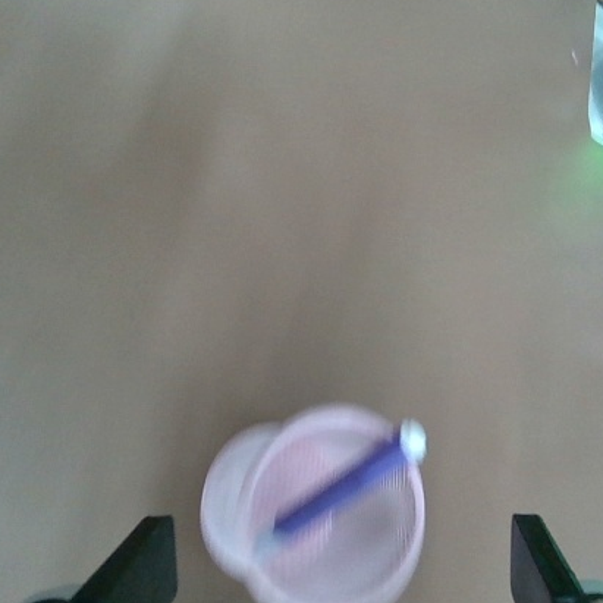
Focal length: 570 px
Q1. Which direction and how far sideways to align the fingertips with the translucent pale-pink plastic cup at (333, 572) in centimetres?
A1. left: 1.1

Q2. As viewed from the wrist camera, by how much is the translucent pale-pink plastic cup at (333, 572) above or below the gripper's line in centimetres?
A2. down: 6.4

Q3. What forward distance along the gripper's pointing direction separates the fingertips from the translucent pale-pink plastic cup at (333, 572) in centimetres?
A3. 8.8

